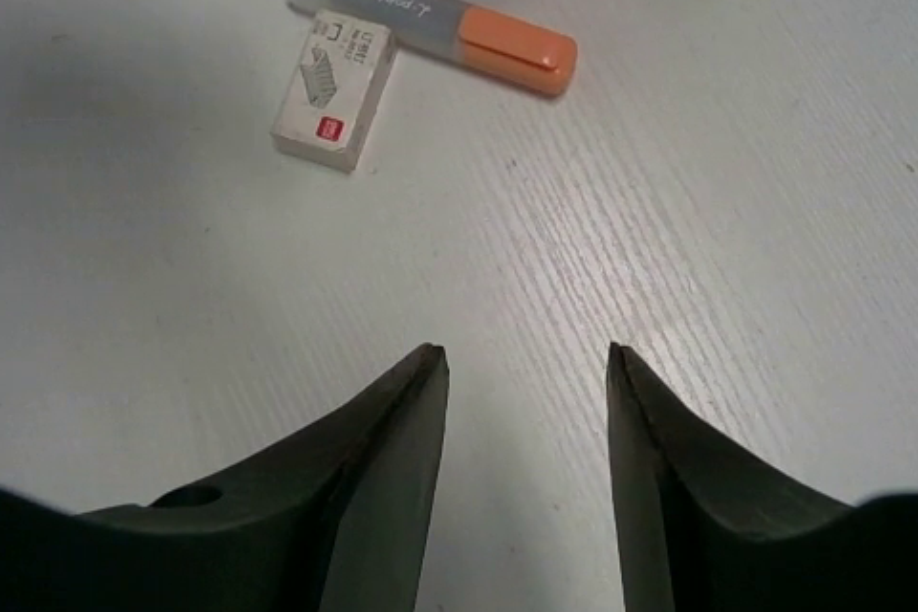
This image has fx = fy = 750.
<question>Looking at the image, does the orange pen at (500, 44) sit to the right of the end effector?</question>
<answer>no</answer>
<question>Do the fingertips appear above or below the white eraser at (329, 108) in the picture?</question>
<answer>below</answer>
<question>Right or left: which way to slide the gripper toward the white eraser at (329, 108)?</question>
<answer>left</answer>
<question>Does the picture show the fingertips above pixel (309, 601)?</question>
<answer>yes</answer>
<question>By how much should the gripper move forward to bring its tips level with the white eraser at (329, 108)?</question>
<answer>approximately 5.6 inches</answer>
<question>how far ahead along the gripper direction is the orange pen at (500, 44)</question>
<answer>approximately 6.6 inches</answer>
